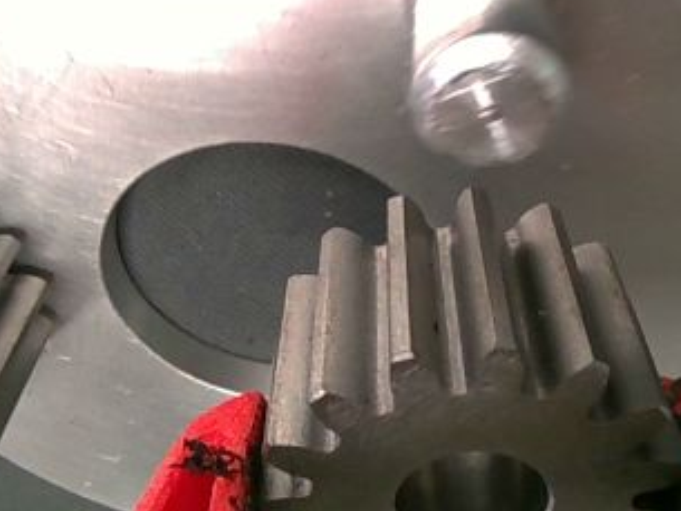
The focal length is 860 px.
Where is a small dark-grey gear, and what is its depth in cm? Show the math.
Location: (474, 436)
Endpoints: (273, 393), (659, 393)
Size in the image = 659 - 273 = 386 px
True size ≈ 3.6 cm
Distance from the camera = focal length * true size / size in the image = 860 * 3.6 / 386 = 8.0 cm
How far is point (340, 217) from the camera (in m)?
0.124
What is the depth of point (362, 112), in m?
0.109
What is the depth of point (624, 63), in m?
0.104
